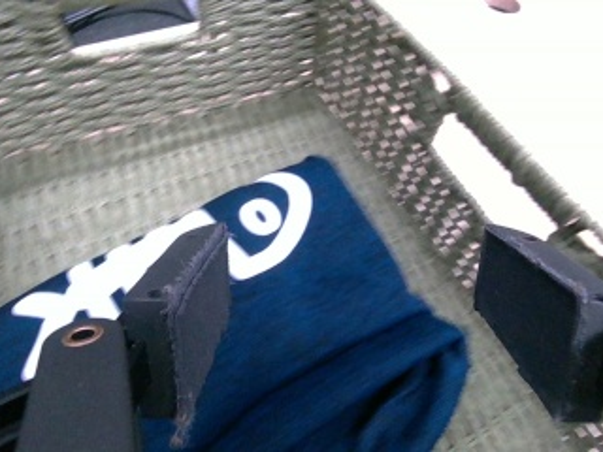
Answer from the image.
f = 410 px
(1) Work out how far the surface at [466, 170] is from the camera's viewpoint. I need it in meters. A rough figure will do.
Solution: 0.33 meters
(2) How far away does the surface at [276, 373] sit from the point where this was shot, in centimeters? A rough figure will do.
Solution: 19 centimeters
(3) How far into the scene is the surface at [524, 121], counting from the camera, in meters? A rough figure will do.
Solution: 0.36 meters
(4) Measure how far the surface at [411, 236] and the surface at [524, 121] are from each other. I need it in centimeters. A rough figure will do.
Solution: 18 centimeters
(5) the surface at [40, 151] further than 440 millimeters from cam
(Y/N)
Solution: N
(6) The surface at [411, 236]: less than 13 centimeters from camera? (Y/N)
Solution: N
